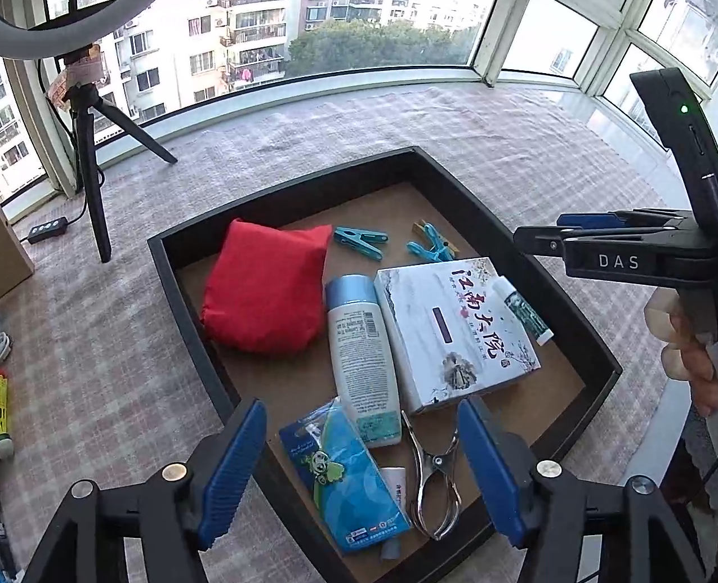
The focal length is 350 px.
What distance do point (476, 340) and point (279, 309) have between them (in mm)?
159

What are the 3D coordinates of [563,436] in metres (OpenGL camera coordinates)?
(0.170, -0.118, -0.230)

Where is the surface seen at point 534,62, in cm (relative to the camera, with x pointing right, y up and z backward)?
(54.2, 72.6, -80.3)

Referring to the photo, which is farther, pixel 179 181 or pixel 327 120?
pixel 327 120

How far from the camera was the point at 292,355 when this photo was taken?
278 millimetres

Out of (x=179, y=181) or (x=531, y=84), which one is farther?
(x=531, y=84)

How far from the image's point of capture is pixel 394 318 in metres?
0.27

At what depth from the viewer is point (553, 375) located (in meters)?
0.30

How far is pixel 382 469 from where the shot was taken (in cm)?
22.3

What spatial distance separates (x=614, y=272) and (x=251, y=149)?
0.43 metres

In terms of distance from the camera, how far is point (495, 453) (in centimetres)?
7.9

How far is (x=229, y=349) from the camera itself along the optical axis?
27.3 centimetres

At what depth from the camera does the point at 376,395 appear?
246 mm

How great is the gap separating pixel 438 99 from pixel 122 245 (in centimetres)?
59.8

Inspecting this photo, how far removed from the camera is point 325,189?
0.35m

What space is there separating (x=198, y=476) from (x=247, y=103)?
54.0cm

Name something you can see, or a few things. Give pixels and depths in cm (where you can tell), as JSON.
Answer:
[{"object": "lotion bottle", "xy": [361, 358], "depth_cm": 25.8}, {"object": "glue stick", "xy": [524, 310]}, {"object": "metal clamp", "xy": [434, 476], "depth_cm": 23.4}, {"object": "black tray", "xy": [603, 364], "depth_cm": 27.7}, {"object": "blue blister pack", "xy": [347, 482], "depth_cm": 21.6}]
